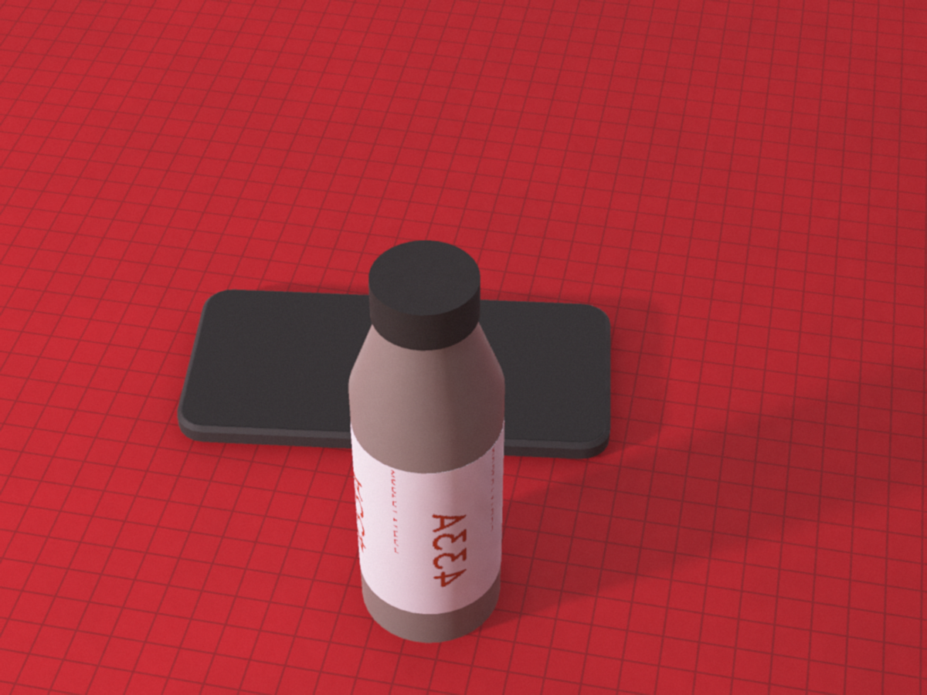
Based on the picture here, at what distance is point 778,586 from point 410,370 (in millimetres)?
163

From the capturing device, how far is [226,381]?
0.606 m

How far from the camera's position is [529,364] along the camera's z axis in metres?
0.611

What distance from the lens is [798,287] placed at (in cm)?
65.3

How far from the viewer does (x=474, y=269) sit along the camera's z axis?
0.459 meters

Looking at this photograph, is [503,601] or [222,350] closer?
[503,601]

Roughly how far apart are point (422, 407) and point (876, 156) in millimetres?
320

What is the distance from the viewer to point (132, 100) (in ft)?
2.422

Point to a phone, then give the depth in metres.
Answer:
(316,343), 0.619 metres

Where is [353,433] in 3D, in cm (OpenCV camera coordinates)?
(-3.2, 2.5, 49.0)

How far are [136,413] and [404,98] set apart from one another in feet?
0.681

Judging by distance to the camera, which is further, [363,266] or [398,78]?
[398,78]

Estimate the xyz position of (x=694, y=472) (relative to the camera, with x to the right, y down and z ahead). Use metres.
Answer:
(0.079, 0.043, 0.586)

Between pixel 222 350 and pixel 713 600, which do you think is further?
pixel 222 350

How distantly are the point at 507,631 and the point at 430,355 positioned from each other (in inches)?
4.73

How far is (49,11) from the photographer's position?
787mm

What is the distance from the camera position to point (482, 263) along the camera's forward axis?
0.662 m

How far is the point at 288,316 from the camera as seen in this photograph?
629 mm
